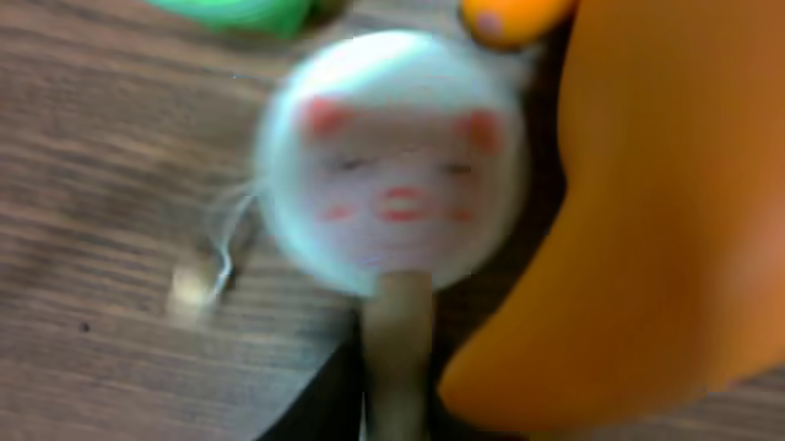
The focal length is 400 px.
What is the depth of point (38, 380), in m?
0.11
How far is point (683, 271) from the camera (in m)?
0.05
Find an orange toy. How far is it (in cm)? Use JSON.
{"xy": [696, 273], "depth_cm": 4.8}
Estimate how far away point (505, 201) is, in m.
0.09
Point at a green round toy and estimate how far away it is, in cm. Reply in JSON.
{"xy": [274, 17], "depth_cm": 7.3}
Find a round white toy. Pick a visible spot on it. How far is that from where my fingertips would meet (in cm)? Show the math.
Where the fingertips would meet: pixel (388, 364), depth ≈ 9.5 cm
Round white toy: pixel (390, 148), depth ≈ 7.9 cm
Ahead = object depth - fingertip depth = 7.9 - 9.5 = -1.6 cm
Right of the fingertips ≈ 0.1 cm
Down from the fingertips ≈ -4.9 cm
Total distance = sqrt(ahead^2 + right^2 + down^2) = sqrt((-1.6)^2 + 0.1^2 + (-4.9)^2) = 5.2 cm
